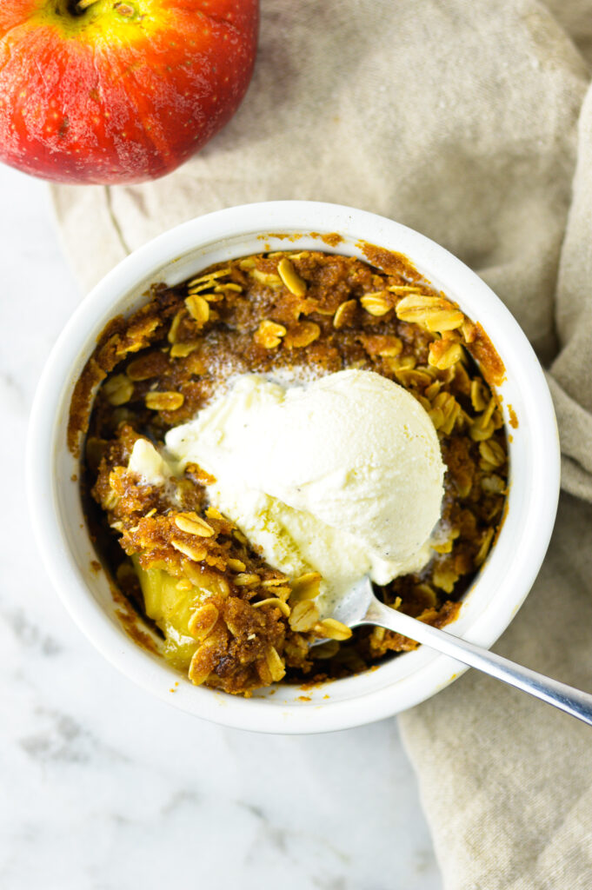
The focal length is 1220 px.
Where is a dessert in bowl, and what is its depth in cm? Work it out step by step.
Pixel: (271, 458)
Opposite edges: (76, 615), (503, 308)
Span in the image = sqrt((503 - 76)^2 + (615 - 308)^2) = 526 px
Actual span ≈ 10.2 cm
Depth = focal length * actual span / span in the image = 1220 * 10.2 / 526 = 23.7 cm
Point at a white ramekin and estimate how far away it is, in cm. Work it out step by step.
Pixel: (486, 586)
Opposite edges: (59, 343), (525, 593)
Span in the image = sqrt((525 - 59)^2 + (593 - 343)^2) = 529 px
Actual span ≈ 10.0 cm
Depth = focal length * actual span / span in the image = 1220 * 10.0 / 529 = 23.1 cm
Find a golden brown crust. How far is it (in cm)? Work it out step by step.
Pixel: (310, 344)
Opposite edges: (193, 679), (368, 245)
Span in the image = sqrt((368 - 193)^2 + (679 - 245)^2) = 468 px
Actual span ≈ 9.3 cm
Depth = focal length * actual span / span in the image = 1220 * 9.3 / 468 = 24.2 cm
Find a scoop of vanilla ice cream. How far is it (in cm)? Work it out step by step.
Pixel: (322, 474)
Opposite edges: (177, 427), (436, 517)
Span in the image = sqrt((436 - 177)^2 + (517 - 427)^2) = 274 px
Actual span ≈ 5.3 cm
Depth = focal length * actual span / span in the image = 1220 * 5.3 / 274 = 23.6 cm
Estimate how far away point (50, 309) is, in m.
0.28
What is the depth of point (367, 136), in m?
0.26
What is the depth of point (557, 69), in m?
0.26
